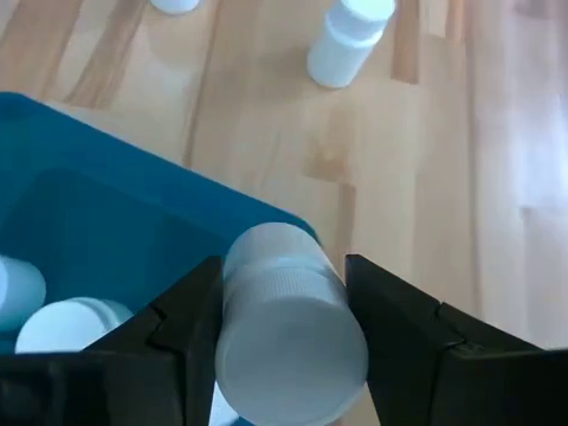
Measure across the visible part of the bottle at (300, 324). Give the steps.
True span ≈ 3.0 cm
Endpoints: (221, 324), (359, 324)
Span in pixels = 359 - 221 = 138 px
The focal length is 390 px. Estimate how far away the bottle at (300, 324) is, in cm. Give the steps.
Depth = focal length * true span / span in pixels = 390 * 3.0 / 138 = 8.5 cm
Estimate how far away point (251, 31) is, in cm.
29.2
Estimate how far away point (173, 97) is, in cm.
26.7
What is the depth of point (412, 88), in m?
0.297
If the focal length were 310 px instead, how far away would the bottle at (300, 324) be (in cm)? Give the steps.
Depth = focal length * true span / span in pixels = 310 * 3.0 / 138 = 6.7 cm
